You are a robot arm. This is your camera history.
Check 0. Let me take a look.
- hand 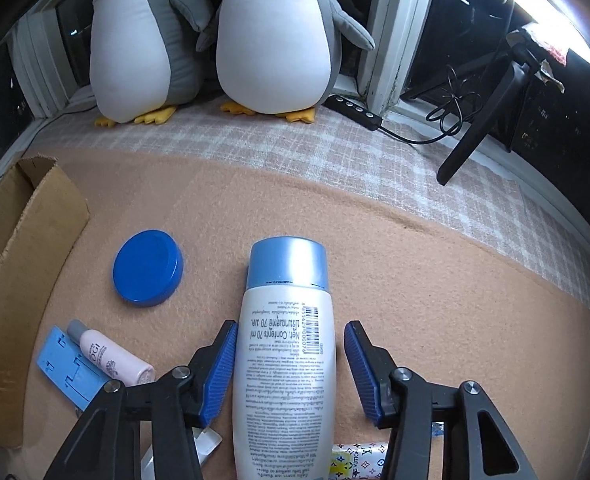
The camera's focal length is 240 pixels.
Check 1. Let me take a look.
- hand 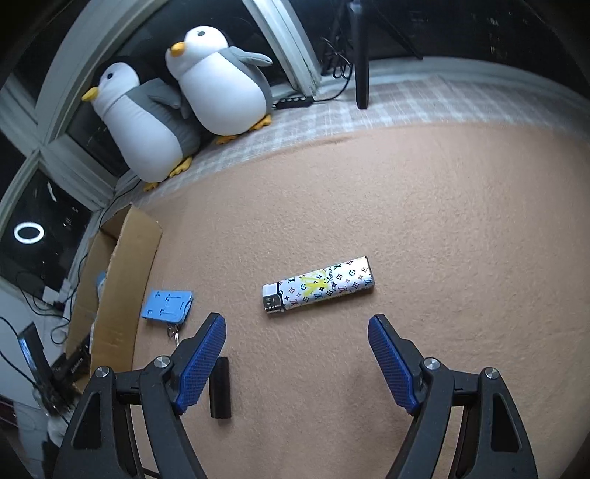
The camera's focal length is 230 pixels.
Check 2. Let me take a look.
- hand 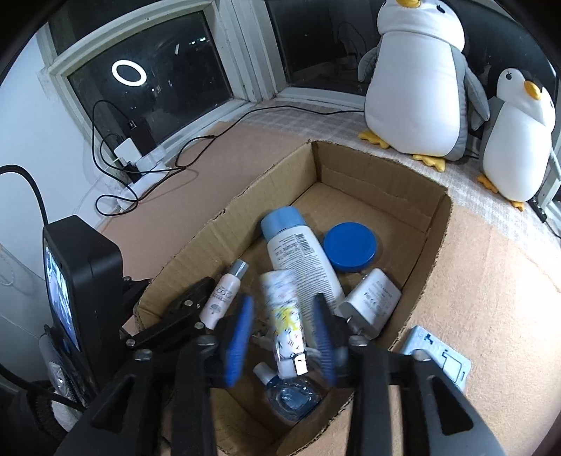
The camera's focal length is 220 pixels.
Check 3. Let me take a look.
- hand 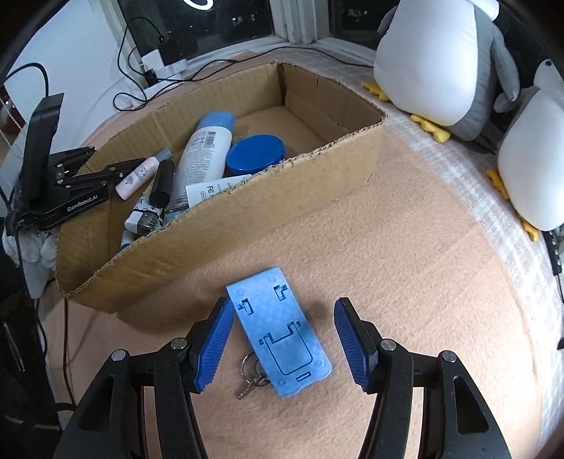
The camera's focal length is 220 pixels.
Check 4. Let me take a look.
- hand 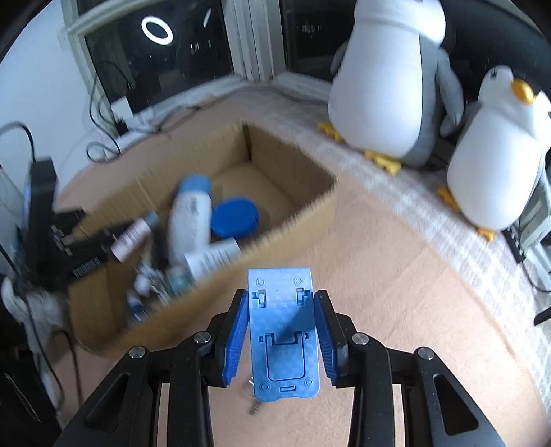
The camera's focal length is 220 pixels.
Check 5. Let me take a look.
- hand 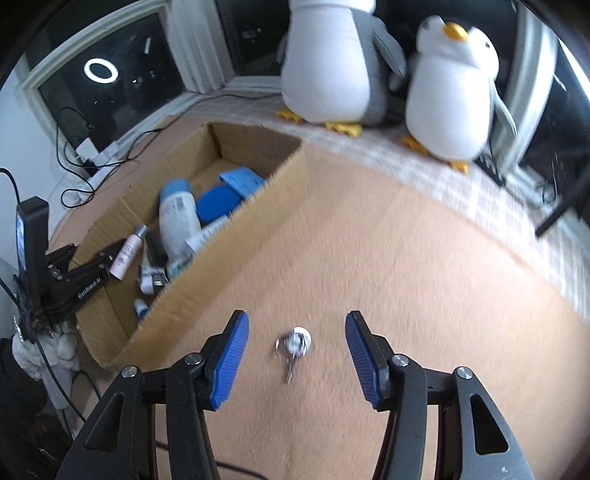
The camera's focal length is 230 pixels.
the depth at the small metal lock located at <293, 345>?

16.6 centimeters

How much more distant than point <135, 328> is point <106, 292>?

2.9 centimeters

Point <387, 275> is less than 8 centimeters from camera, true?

nope

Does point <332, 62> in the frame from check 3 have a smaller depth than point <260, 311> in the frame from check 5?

nope

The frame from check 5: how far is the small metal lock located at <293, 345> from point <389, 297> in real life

8.8 centimeters

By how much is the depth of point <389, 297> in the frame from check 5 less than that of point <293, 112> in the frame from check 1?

13.0 centimeters

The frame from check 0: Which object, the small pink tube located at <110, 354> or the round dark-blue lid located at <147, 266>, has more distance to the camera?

the round dark-blue lid

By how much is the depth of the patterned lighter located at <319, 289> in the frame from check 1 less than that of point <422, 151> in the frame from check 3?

2.9 centimeters

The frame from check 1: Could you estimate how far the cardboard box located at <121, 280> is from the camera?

21.6 centimeters

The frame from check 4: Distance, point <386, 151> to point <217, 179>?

22.9 centimeters

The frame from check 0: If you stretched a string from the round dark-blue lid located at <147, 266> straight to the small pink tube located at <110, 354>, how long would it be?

5.8 centimeters

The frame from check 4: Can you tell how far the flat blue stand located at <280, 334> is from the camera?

10.4 centimeters

